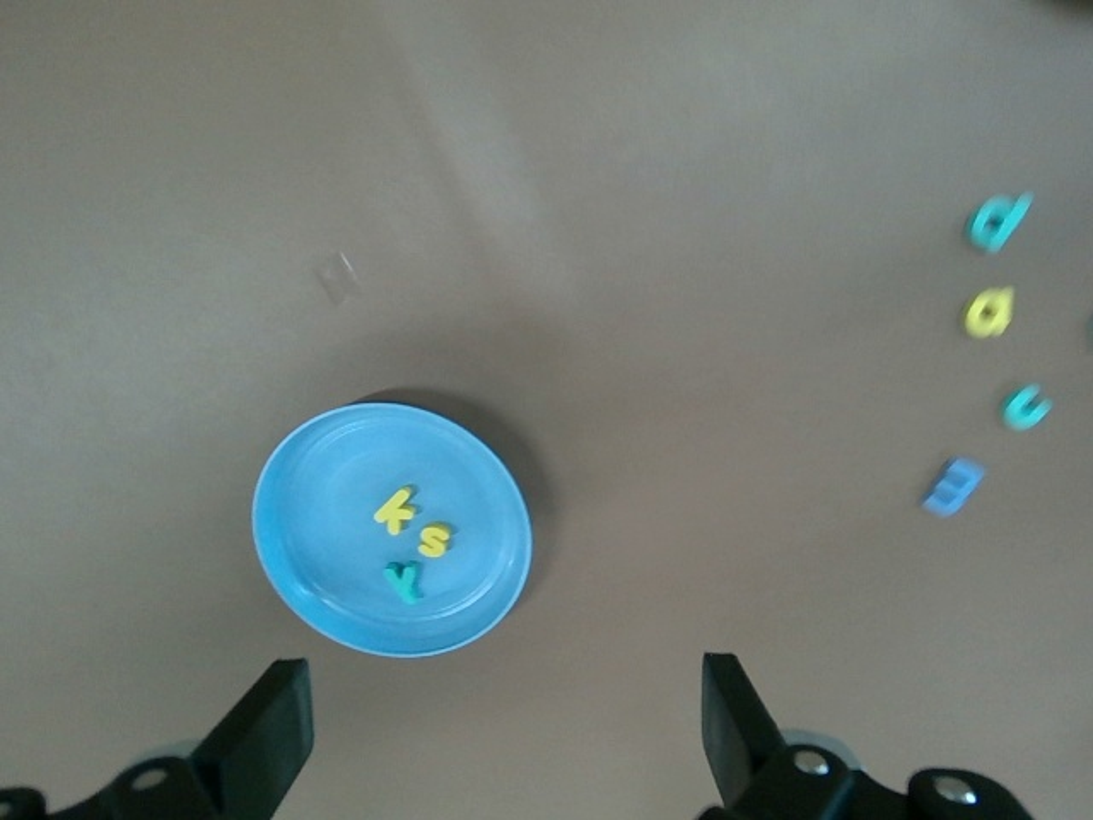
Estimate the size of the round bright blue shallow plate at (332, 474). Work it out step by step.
Physical size: about 19.9 cm
Edge pixels: (265, 466), (520, 594)
Size in the image = sqrt((520 - 265)^2 + (594 - 466)^2) = 285 px
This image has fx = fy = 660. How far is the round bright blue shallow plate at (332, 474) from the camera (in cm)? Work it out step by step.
Depth = focal length * physical size / size in the image = 660 * 19.9 / 285 = 46.1 cm
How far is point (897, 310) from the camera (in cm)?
42.6
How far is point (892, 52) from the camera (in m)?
0.38
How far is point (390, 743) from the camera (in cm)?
54.9
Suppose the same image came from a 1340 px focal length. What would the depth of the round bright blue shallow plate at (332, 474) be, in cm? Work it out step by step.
Depth = focal length * physical size / size in the image = 1340 * 19.9 / 285 = 93.6 cm
